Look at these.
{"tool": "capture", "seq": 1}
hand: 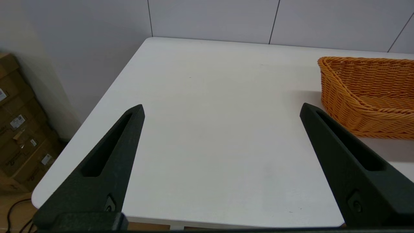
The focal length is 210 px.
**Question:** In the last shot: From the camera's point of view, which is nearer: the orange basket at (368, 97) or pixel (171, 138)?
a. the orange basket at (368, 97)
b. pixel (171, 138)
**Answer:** b. pixel (171, 138)

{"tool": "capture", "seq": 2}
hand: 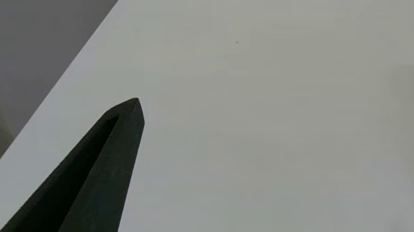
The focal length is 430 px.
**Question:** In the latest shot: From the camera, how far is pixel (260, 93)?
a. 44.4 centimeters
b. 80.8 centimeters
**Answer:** a. 44.4 centimeters

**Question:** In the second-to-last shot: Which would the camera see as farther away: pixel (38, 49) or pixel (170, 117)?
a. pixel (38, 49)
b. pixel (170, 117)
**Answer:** a. pixel (38, 49)

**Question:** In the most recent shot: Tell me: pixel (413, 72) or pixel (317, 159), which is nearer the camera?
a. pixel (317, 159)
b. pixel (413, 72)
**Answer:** a. pixel (317, 159)

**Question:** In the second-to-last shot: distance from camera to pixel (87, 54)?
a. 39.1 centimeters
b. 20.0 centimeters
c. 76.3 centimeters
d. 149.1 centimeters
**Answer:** c. 76.3 centimeters

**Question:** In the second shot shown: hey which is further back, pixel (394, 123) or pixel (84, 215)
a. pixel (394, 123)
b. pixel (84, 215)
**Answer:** a. pixel (394, 123)

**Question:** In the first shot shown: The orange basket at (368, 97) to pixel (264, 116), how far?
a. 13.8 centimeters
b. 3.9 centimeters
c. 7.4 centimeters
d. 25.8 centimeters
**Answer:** d. 25.8 centimeters

